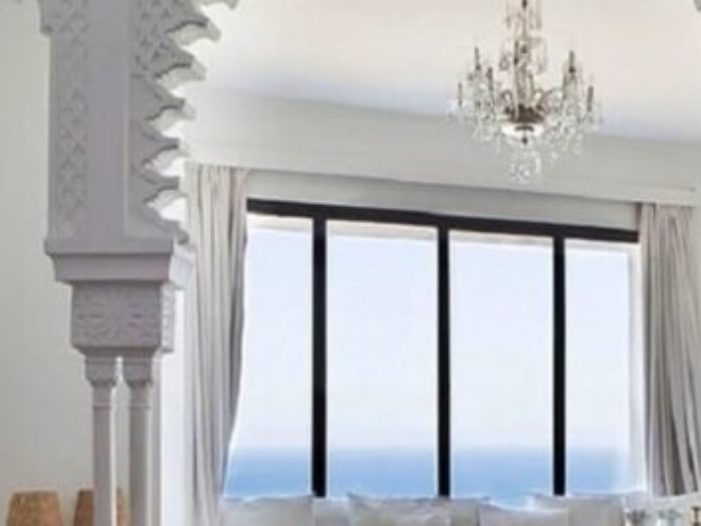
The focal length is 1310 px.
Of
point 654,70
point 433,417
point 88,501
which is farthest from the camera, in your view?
point 433,417

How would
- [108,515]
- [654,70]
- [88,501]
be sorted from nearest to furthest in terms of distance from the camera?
[108,515], [88,501], [654,70]

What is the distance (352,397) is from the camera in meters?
9.62

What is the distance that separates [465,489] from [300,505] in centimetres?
149

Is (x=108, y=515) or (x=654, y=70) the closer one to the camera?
(x=108, y=515)

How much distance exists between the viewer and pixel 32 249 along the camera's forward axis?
22.3ft

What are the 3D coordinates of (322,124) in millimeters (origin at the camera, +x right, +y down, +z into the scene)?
(-188, -972, 9393)

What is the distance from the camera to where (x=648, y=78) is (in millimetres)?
8459

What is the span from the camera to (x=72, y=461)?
6649mm

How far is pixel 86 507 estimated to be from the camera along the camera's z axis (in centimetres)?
656

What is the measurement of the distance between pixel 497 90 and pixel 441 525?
137 inches

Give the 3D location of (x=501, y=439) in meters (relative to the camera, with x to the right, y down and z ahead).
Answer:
(1.16, 1.35, 9.96)

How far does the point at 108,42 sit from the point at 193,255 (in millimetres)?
825

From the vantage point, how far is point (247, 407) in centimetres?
934

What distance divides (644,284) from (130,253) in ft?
20.9

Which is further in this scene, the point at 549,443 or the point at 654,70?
the point at 549,443

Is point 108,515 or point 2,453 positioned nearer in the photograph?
point 108,515

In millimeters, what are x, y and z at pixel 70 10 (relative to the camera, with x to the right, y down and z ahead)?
(-957, -862, 4692)

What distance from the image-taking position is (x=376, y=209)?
9743mm

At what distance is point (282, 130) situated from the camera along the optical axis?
9277 mm

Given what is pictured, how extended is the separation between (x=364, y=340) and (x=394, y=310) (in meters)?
0.33

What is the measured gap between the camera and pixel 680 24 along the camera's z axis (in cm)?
734

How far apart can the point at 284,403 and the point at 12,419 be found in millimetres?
3025
